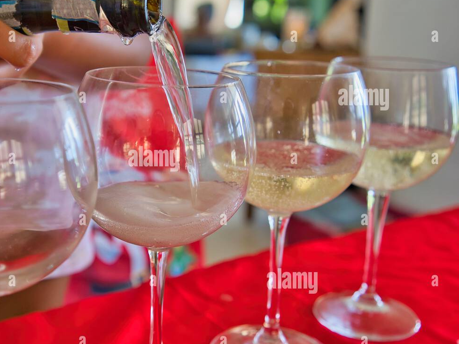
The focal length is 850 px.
Relative to the camera, is the bottle neck farther off than the glass stem near column 272, row 305? True or false? false
Is pixel column 156, row 240 less than 10 inches from the camera? True or false? false
Depth of the wine glass near column 294, row 180 from the viewer? Use a full sentence. From where the picture was taken, the wine glass near column 294, row 180 is about 20.1 inches away.
how far is the bottle neck near column 89, row 4 from the glass stem near column 272, row 305 in real life
Use a full sentence. Measured point to point, the glass stem near column 272, row 305 and the bottle neck near column 89, row 4 are 9.0 inches apart.
Depth check: which is nearer the camera, pixel column 70, row 187 or pixel column 293, row 270? Use a full sentence. From the camera's viewpoint, the closer of pixel column 70, row 187 and pixel column 293, row 270 is pixel column 70, row 187.
If you measured straight from pixel column 156, row 240 to the wine glass near column 294, row 180 with a ruler, what would you get? Reply in plain English. Straight-line distance, pixel column 156, row 240 to the wine glass near column 294, row 180: 4.2 inches.
